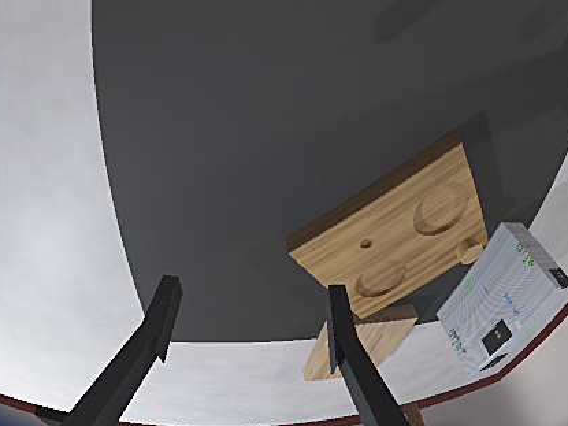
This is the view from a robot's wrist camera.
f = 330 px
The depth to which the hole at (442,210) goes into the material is 0.5 centimeters.
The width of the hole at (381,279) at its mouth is 4.4 centimeters.
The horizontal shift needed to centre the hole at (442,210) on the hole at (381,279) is 7.3 centimeters.
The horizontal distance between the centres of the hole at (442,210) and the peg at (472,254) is 5.9 centimeters.
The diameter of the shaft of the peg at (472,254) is 2.2 centimeters.
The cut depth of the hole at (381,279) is 0.4 centimeters.
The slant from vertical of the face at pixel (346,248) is 90°.
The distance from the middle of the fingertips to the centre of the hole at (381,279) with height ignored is 13.1 centimeters.
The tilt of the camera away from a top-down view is 39°.
